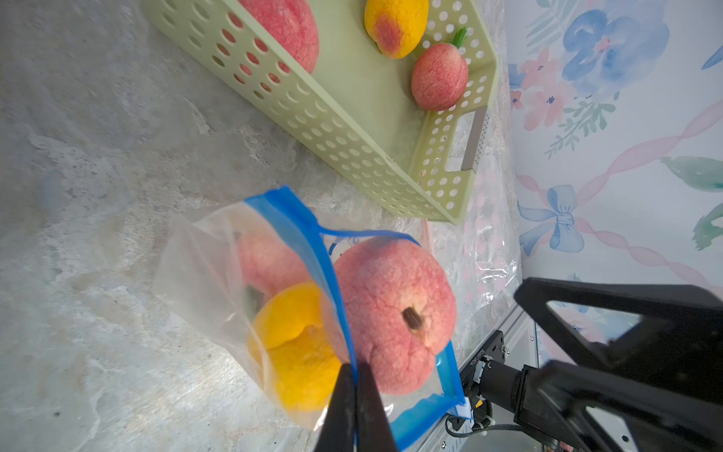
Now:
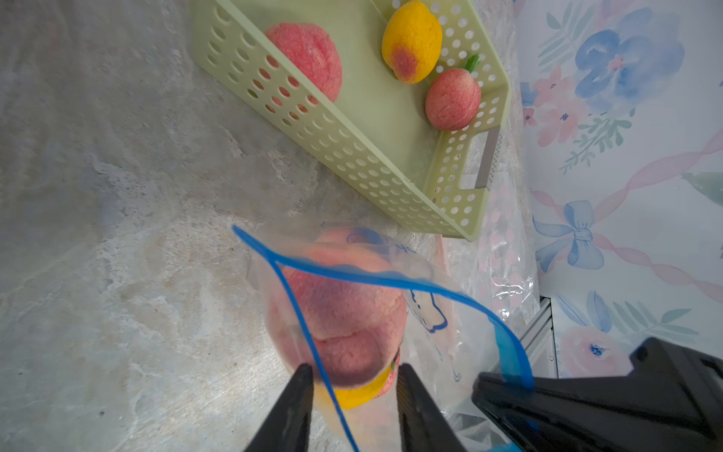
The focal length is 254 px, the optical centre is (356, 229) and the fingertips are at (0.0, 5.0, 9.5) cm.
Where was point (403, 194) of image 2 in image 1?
[386, 175]
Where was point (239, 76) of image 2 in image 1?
[201, 40]
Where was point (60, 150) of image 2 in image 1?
out of view
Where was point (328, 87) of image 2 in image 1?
[303, 55]
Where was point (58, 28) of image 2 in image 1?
out of view
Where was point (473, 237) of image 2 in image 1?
[458, 221]
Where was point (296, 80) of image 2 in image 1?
[265, 44]
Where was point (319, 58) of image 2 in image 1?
[291, 21]
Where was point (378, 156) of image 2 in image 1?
[359, 133]
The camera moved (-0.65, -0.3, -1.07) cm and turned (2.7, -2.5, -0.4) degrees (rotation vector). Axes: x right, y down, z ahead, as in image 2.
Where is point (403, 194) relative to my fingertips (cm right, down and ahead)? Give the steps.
Match in image 1: (386, 175)
Lens distortion: small
Corrected for the turn = (386, 175) rotated by (-2.7, 2.5, 0.4) degrees = (397, 187)
Disparity in y = 187 − 194 = -7 px, too small to triangulate
Depth by eye ≈ 22.9 cm
Right of the camera ≈ 4.2 cm
Down from the camera ≈ -3.0 cm
From the fingertips = (right, down, depth) − fingertips = (4.2, -3.0, 22.9) − (0.0, 5.0, 9.5) = (4.2, -8.0, 13.4) cm
Between the fingers? no
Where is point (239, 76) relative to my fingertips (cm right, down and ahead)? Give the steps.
Match in image 1: (201, 40)
Lens distortion: small
Corrected for the turn = (201, 40) rotated by (-2.7, 2.5, 0.4) degrees = (222, 61)
Disparity in x = 222 − 239 = -17 px
Pixels from centre = 222 − 356 = -134 px
Depth = (focal length × move right − pixels from centre × move ahead) / disparity = (254 × (-0.65) − (-134) × (-1.07)) / (-17) = (-165.1 − 143.38) / (-17) = -308.48 / (-17) = 18.1 cm
Right of the camera ≈ -8.4 cm
Down from the camera ≈ -10.3 cm
From the fingertips = (right, down, depth) − fingertips = (-8.4, -10.3, 18.1) − (0.0, 5.0, 9.5) = (-8.4, -15.3, 8.6) cm
Between the fingers? no
